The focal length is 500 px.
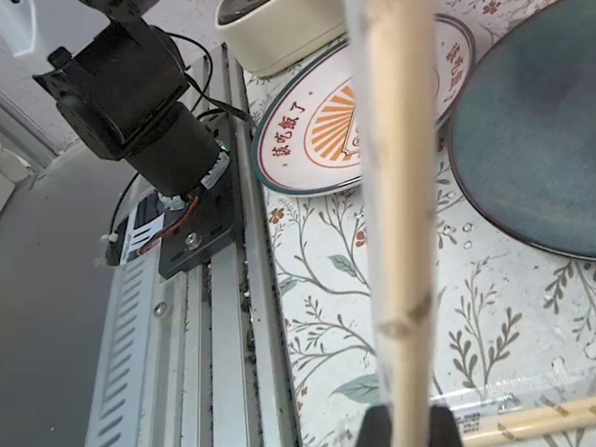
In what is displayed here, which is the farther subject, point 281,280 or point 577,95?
point 281,280

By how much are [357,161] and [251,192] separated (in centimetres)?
10.7

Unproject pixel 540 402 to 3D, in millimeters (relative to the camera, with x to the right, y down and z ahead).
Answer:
(101, 70, 200)

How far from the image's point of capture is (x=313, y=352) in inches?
11.55

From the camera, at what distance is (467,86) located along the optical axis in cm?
30.7

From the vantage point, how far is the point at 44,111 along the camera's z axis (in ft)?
2.443

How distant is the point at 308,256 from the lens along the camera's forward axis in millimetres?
343

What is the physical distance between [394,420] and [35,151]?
78.6 cm

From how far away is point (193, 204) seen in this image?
443 mm

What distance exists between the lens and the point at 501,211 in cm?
23.9

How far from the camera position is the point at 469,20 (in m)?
0.414

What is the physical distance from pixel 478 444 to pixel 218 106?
37.4 cm

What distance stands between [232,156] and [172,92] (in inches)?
3.54

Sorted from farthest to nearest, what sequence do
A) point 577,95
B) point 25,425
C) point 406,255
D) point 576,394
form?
point 25,425 → point 577,95 → point 576,394 → point 406,255

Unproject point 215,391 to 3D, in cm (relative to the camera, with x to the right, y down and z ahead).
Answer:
(-4.3, 8.9, 32.1)

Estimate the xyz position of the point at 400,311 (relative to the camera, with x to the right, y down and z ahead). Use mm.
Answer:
(13, 10, 63)

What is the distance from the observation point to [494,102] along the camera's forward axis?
29.5 centimetres

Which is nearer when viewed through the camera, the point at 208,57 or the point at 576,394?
the point at 576,394

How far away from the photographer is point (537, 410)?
0.197 metres

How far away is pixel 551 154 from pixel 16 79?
690 millimetres

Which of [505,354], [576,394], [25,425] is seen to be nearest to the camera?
[576,394]

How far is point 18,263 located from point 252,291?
1.144 feet

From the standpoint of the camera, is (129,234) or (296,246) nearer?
(296,246)
